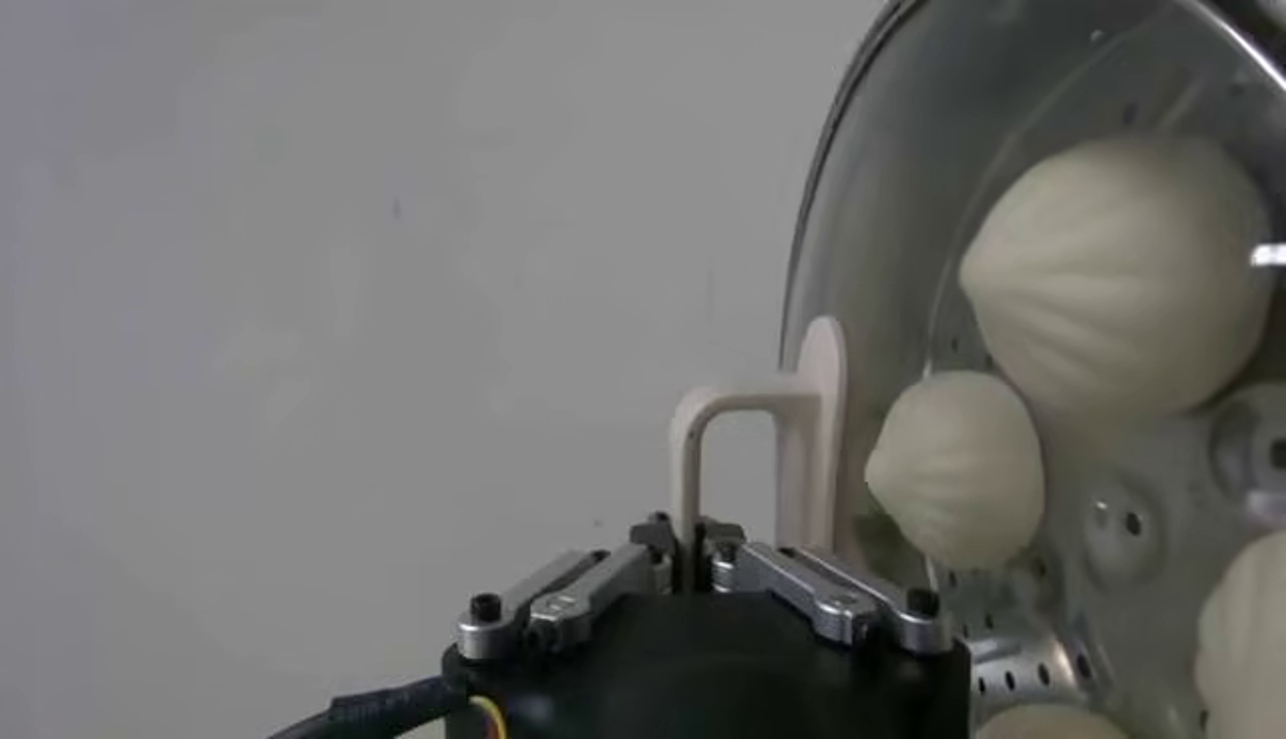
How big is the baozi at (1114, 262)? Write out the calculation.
True span ≈ 7.4 cm
Edges: (1097, 140), (1136, 419)
Apparent span = sqrt((1136 - 1097)^2 + (419 - 140)^2) = 282 px
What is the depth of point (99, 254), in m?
0.46
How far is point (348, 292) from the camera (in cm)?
47.4
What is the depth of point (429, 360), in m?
0.48
